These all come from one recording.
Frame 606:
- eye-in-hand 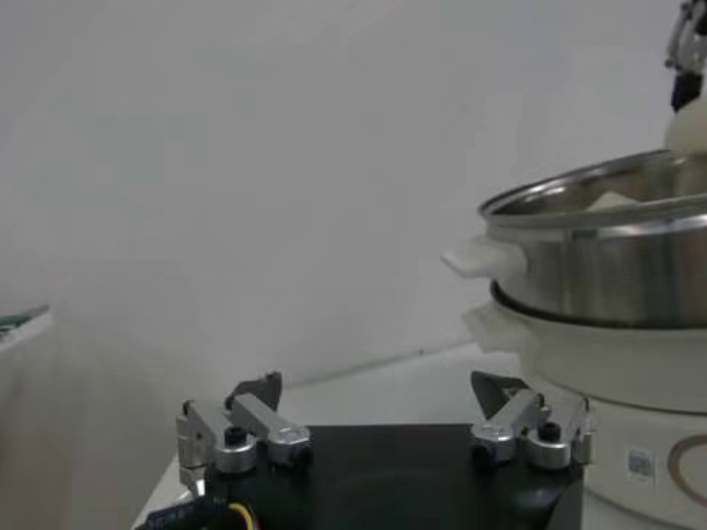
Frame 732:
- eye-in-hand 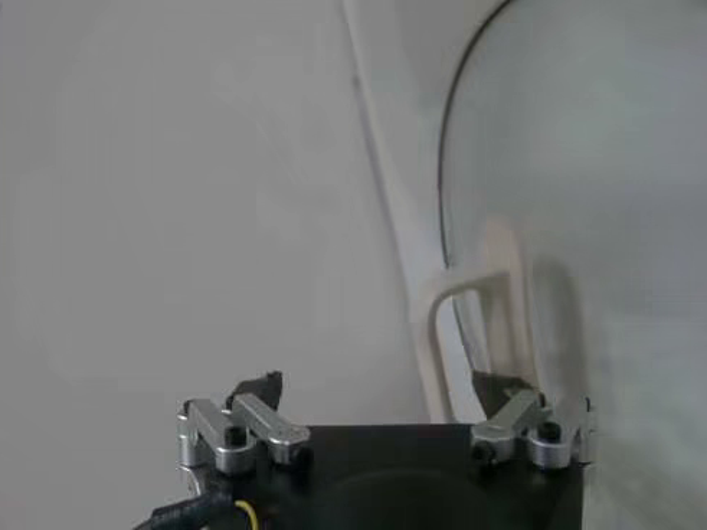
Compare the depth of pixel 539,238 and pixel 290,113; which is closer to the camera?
pixel 539,238

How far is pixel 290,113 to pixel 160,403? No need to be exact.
0.35 m

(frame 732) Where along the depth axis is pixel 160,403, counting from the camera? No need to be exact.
0.52 m

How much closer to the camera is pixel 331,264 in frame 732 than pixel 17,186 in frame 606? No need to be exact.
0.12 m

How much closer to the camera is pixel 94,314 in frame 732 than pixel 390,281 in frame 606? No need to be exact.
0.19 m

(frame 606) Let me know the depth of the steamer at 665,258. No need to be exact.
0.25 m

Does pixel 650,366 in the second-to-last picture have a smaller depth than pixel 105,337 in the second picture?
yes

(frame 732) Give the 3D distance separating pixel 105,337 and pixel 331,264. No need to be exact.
0.25 m

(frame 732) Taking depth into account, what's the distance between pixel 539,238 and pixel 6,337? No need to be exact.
0.52 m

